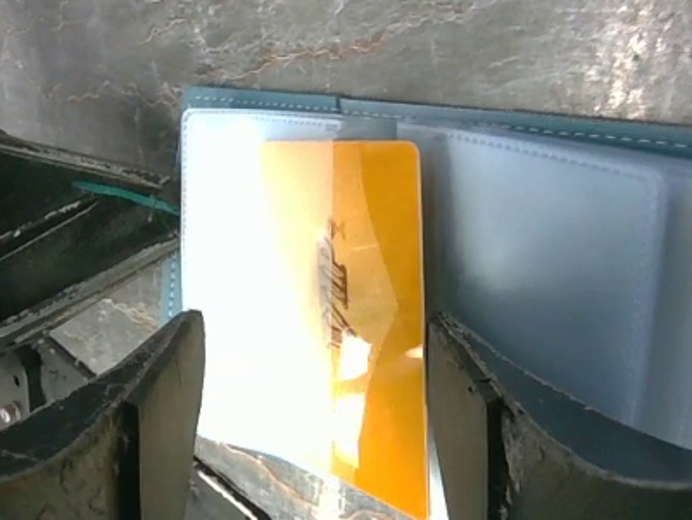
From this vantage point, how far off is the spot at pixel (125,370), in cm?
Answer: 10.8 centimeters
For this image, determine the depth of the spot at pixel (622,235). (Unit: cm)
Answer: 11.4 centimeters
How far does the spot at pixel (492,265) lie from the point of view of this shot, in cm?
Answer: 13.3 centimeters
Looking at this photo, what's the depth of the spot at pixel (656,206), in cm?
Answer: 10.9 centimeters
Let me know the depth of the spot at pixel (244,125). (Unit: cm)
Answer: 17.2 centimeters
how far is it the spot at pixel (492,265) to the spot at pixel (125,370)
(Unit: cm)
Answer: 7.1 centimeters
